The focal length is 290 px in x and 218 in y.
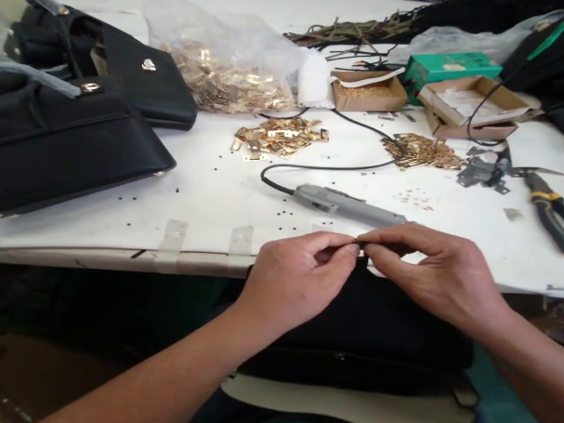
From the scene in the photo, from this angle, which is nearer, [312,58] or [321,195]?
[321,195]

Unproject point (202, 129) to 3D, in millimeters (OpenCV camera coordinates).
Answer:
(-155, -213, 558)

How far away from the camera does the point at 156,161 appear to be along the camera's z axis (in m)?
0.419

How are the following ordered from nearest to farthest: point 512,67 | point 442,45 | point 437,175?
point 437,175 → point 512,67 → point 442,45

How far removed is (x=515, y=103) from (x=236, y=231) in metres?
0.588

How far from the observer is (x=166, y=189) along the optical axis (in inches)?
18.31

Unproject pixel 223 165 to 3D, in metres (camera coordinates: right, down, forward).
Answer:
(-0.101, -0.106, 0.497)

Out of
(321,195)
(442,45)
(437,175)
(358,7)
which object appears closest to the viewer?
(321,195)

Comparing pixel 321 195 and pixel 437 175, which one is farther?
pixel 437 175

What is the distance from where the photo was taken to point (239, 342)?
22.7cm

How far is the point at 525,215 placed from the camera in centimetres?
44.1

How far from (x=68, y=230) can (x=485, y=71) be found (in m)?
0.806

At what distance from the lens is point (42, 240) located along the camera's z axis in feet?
1.345

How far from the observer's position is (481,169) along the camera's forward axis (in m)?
0.493

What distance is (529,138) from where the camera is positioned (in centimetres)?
53.9

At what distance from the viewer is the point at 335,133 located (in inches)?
21.58

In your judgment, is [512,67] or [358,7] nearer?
[512,67]

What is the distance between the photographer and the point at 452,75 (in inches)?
20.71

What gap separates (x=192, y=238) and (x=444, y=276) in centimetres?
31.1

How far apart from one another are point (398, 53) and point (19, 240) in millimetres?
903

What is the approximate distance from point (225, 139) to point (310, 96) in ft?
0.706

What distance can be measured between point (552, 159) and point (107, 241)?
30.12 inches

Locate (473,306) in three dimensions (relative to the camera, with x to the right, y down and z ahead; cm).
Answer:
(14.7, 9.6, 22.8)
